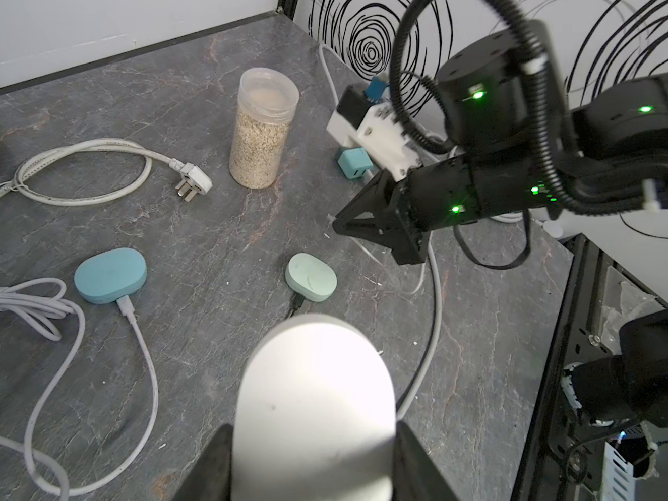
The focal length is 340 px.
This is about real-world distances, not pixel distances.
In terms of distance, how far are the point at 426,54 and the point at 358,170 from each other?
11.66 inches

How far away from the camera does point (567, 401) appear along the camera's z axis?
0.439m

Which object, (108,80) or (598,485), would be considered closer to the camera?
(598,485)

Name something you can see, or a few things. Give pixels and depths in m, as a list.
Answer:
- blue earbud case (109, 276): 0.299 m
- white headset case (317, 385): 0.082 m

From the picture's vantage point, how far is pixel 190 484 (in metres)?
0.069

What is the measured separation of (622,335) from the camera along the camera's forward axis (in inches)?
15.81

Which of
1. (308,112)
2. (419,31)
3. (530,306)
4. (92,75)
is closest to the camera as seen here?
(92,75)

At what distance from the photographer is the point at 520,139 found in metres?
0.242

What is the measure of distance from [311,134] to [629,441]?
1.872 ft

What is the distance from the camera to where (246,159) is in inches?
15.72

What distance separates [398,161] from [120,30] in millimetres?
470

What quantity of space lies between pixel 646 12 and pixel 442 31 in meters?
0.264

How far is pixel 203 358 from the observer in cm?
32.1

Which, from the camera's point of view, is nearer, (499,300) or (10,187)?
(10,187)

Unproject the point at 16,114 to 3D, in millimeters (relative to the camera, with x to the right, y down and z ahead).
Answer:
(-370, -148, 366)

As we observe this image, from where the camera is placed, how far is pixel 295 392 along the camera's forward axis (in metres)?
0.081

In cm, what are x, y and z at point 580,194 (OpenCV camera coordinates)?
(16.5, -3.6, 24.0)

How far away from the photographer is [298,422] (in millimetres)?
80
